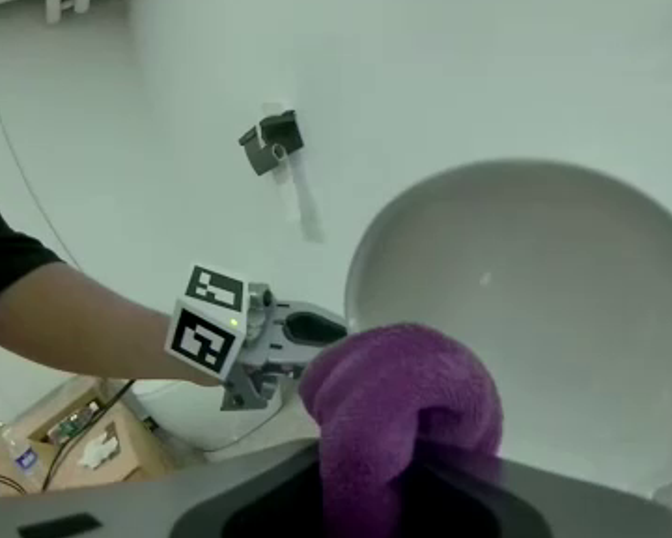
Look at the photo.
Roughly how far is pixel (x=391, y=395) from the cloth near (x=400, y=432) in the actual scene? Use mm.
I'd say 12 millimeters.
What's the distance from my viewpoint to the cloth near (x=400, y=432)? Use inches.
Looks like 2.9 inches.
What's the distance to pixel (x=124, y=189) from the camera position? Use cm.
Estimated at 141.3 centimeters.
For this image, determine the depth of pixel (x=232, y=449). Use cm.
Roughly 109.4 centimeters.
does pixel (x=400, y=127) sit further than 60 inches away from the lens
nope
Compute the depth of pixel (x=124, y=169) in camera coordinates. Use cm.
It's 140.8 centimeters away.
